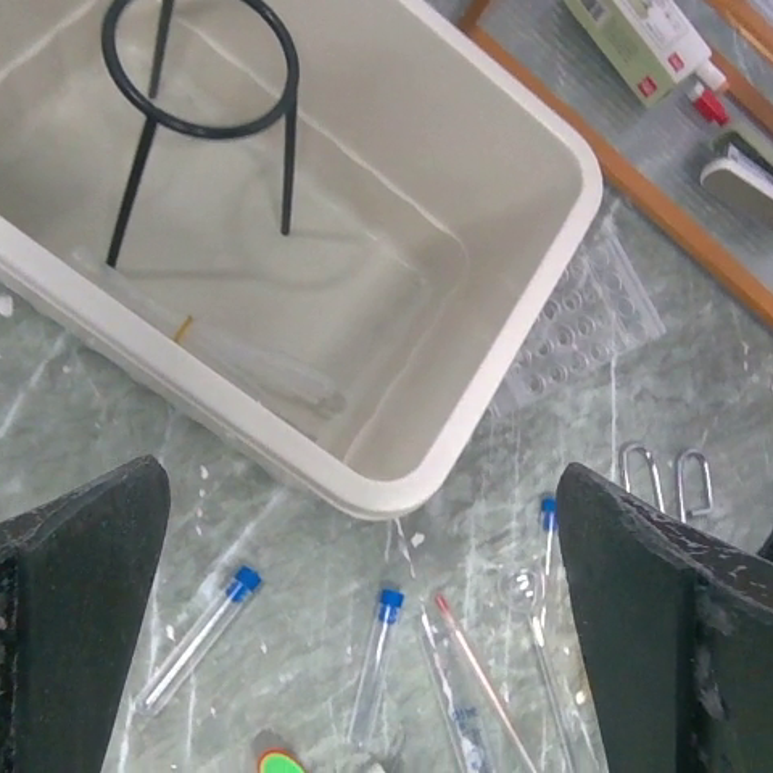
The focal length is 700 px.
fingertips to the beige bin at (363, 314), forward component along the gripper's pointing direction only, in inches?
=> around 8.9 inches
